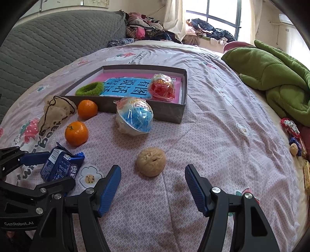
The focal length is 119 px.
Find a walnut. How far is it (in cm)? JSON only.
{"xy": [151, 161], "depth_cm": 12.4}
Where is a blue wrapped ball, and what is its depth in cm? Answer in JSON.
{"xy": [135, 116], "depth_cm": 13.9}
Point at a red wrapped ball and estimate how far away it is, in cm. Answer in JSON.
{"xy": [161, 88], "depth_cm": 20.0}
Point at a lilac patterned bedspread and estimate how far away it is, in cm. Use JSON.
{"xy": [213, 135], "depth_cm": 17.9}
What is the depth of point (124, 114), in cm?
14.2
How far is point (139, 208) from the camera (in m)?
0.110
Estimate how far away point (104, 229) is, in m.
0.090
